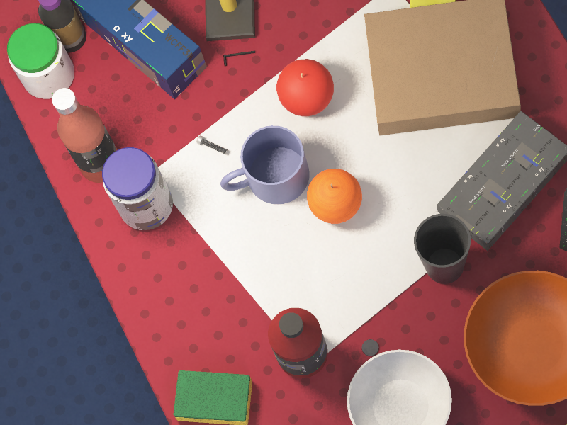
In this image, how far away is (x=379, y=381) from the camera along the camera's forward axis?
2422 mm

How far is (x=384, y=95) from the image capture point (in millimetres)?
2516

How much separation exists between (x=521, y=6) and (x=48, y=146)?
0.70 m

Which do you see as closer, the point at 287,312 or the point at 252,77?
the point at 287,312

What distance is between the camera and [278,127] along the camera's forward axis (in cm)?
248.3

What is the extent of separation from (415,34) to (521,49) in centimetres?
15.3

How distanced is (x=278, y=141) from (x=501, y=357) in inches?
16.86

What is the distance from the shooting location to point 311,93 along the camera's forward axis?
2506mm

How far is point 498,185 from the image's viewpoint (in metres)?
2.47

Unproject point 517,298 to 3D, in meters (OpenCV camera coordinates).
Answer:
(0.311, 0.114, 2.432)

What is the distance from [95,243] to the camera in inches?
100.10

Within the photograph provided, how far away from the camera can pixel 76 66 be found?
2.64m

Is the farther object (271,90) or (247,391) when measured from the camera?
(271,90)

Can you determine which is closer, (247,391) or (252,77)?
(247,391)

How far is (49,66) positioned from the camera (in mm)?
2544

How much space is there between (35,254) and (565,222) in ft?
4.23

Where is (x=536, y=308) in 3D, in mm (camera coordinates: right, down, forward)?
(336, 128, 2434)

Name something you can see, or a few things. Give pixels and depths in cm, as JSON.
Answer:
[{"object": "jar", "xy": [40, 60], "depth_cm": 253.1}]
